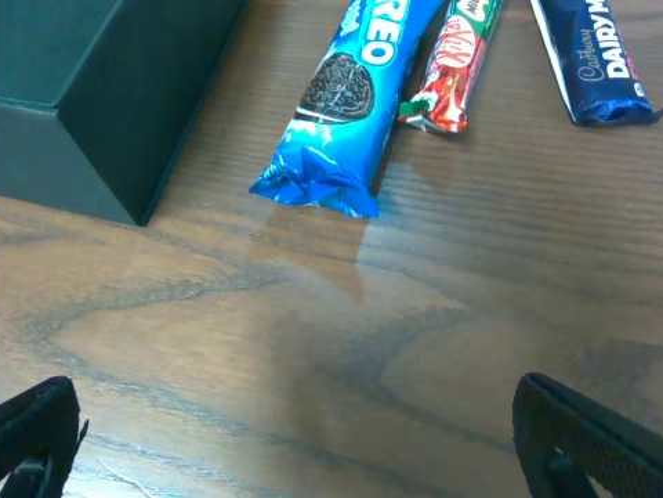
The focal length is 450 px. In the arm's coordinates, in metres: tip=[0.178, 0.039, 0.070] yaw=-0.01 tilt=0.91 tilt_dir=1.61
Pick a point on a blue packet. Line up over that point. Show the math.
Blue packet: pixel (601, 89)
Going straight down, the gripper lands at: (301, 440)
Error right in the picture: about 0.143 m
Error up in the picture: about 0.152 m
Picture right, in the arm's axes = (cos(yaw), sin(yaw)) = (cos(-0.01), sin(-0.01)) = (1.000, -0.010)
Picture up, in the arm's axes = (-sin(yaw), cos(yaw)) = (0.010, 1.000)
Move = error right * picture right + error up * picture up = 0.143 * (1.000, -0.010) + 0.152 * (0.010, 1.000) = (0.145, 0.151) m
New position = tip + move = (0.178, 0.039) + (0.145, 0.151) = (0.323, 0.190) m
Distance to move = sqrt(0.145^2 + 0.151^2) = 0.209 m
Already lined up (within 0.02 m)? 0.209 >= 0.02, so no
